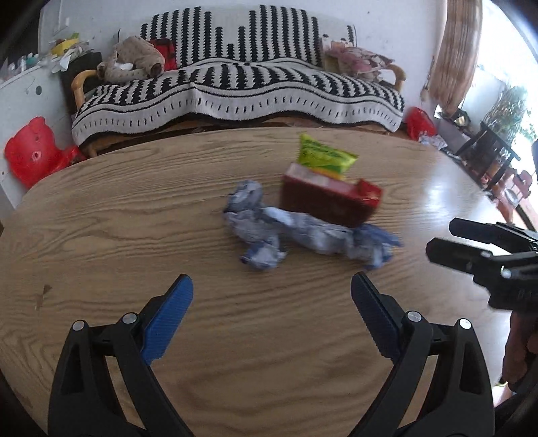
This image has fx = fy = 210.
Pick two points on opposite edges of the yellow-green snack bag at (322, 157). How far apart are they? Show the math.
Actual size ≈ 6.3 cm
Edge pixels: (299, 148), (349, 169)
Size in pixels = √((349 - 299)² + (169 - 148)²) = 54 px
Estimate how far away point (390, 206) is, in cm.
24.3
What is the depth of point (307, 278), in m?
0.170
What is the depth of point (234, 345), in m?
0.128
